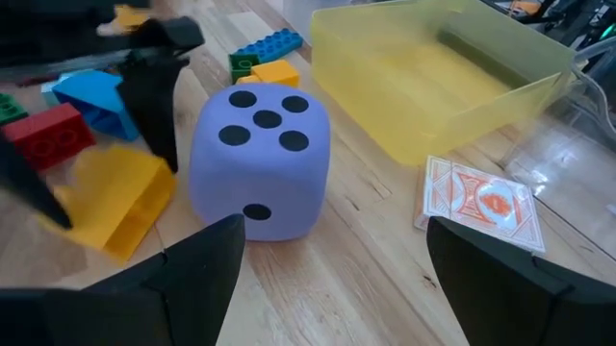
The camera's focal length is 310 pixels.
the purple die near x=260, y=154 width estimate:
3 inches
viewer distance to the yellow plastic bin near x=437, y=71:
16 inches
